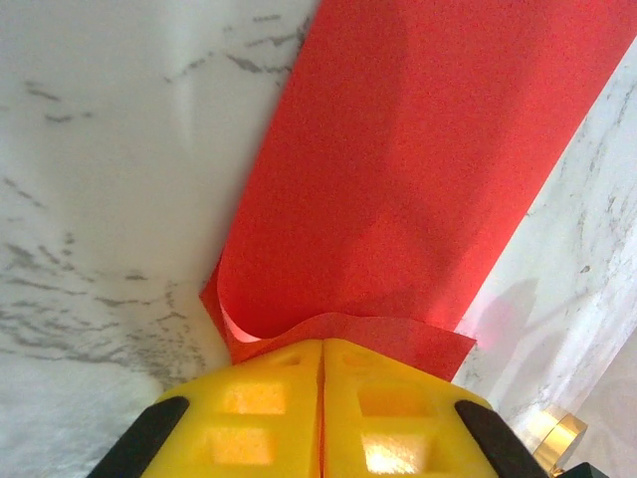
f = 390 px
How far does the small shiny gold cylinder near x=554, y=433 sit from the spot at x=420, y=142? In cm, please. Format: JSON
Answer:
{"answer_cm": 50.3}
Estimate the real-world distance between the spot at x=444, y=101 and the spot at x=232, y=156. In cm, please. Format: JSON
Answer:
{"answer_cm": 4.7}
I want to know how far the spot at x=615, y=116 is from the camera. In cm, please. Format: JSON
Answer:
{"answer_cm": 14.2}
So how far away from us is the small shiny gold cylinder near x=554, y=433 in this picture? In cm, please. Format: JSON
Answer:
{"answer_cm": 44.1}
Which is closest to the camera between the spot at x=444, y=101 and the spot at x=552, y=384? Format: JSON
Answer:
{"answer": "spot at x=444, y=101"}
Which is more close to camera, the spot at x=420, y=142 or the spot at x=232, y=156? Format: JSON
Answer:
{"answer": "spot at x=232, y=156"}
